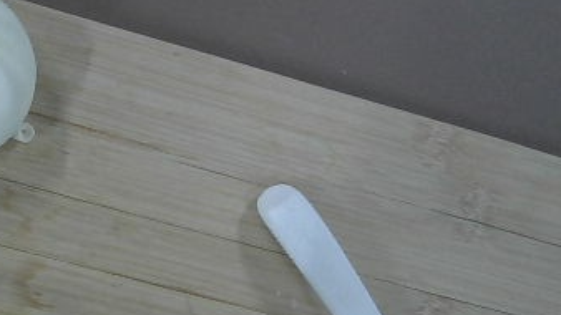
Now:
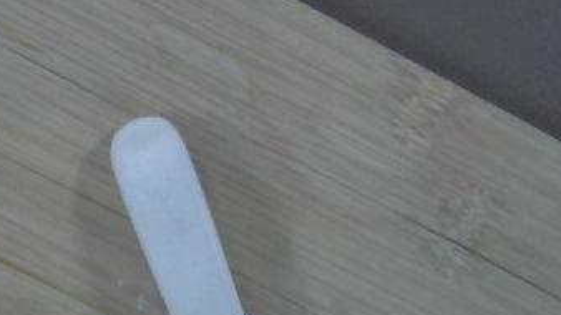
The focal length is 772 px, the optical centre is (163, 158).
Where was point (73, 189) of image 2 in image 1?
[237, 241]
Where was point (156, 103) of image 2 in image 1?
[276, 176]
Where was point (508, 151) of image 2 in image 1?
[492, 157]
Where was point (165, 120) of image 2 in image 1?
[286, 185]
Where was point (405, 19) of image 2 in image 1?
[408, 87]
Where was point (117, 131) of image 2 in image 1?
[258, 199]
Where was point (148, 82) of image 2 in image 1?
[268, 163]
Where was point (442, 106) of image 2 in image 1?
[447, 139]
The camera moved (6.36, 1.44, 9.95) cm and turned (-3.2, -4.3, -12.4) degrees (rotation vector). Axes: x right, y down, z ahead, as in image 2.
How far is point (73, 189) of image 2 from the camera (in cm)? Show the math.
Match in image 1: (237, 241)
Lens distortion: small
Corrected for the turn = (237, 241) rotated by (3.2, 4.3, 12.4) degrees = (280, 219)
Shift in x = 280 − 73 = 207 px
Pixels from centre = 280 − 163 = 117 px
Depth = (focal length × move right − pixels from centre × move ahead) ÷ shift = (772 × 6.36 − 117 × 9.95) ÷ 207 = (4909.92 − 1164.15) ÷ 207 = 3745.77 ÷ 207 = 18.1 cm
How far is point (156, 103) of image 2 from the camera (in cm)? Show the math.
Match in image 1: (276, 176)
Lens distortion: small
Corrected for the turn = (276, 176) rotated by (3.2, 4.3, 12.4) degrees = (333, 164)
Shift in x = 333 − 156 = 177 px
Pixels from centre = 333 − 163 = 170 px
Depth = (focal length × move right − pixels from centre × move ahead) ÷ shift = (772 × 6.36 − 170 × 9.95) ÷ 177 = (4909.92 − 1691.5) ÷ 177 = 3218.42 ÷ 177 = 18.2 cm
